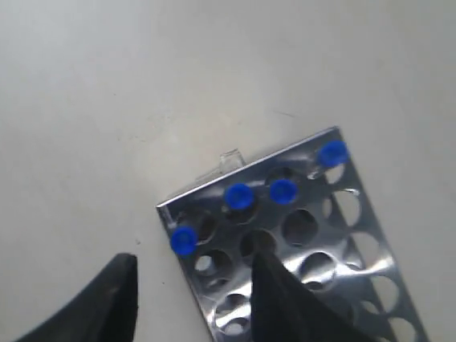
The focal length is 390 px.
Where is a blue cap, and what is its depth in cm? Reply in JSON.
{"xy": [333, 154], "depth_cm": 18.5}
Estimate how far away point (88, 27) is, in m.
0.29
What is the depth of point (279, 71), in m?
0.31
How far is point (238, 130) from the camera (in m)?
0.30
